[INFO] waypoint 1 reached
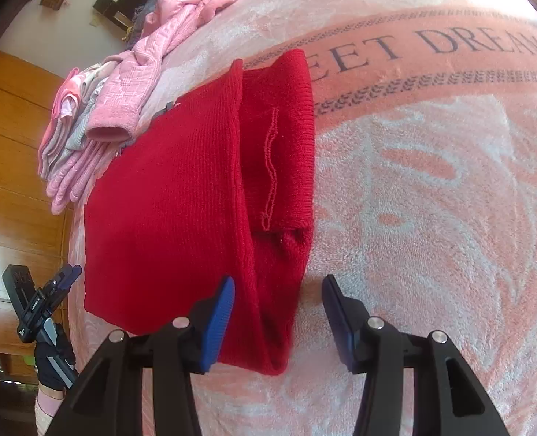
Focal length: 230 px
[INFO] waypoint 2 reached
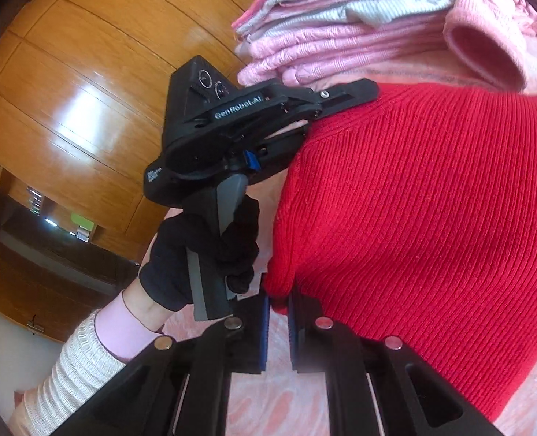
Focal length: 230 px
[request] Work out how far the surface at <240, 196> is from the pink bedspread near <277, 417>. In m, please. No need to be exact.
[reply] 0.20 metres
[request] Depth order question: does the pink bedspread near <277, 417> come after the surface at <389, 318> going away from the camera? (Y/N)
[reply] Y
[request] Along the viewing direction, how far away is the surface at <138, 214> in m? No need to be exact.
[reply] 1.42 metres
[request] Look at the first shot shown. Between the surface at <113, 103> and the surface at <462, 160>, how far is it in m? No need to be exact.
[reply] 0.48 metres
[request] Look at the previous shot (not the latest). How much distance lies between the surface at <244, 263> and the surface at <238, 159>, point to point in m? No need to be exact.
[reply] 0.07 metres
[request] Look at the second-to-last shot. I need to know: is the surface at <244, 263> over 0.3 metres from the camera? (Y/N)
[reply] N
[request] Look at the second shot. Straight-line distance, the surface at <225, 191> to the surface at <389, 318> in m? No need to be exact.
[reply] 0.14 metres
